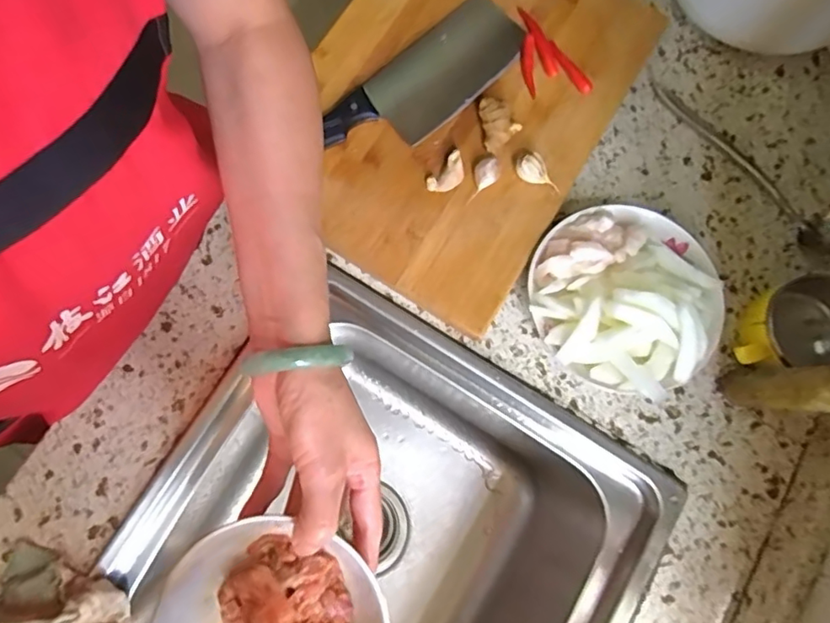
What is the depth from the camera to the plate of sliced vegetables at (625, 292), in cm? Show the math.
Opposite edges: (528, 306), (725, 306)
Physical size parallel to the image plane ≈ 17.9 cm
Size in pixels = 725 − 528 = 197 px
Focal length ≈ 570 px
Distance from the camera = focal length × physical size / size in pixels = 570 × 17.9 / 197 = 51.8 cm
